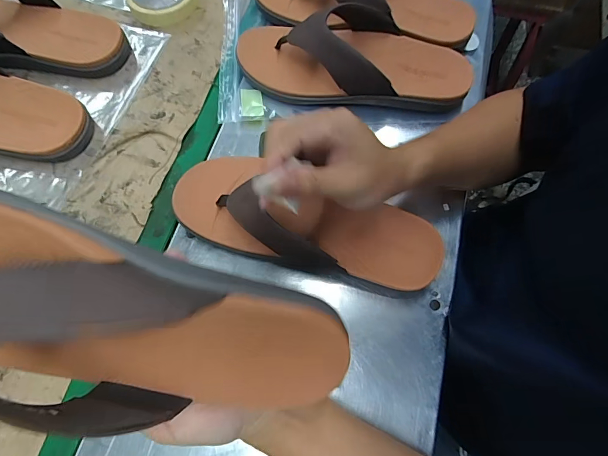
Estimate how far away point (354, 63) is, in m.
0.39
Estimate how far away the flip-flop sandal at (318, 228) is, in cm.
34.6
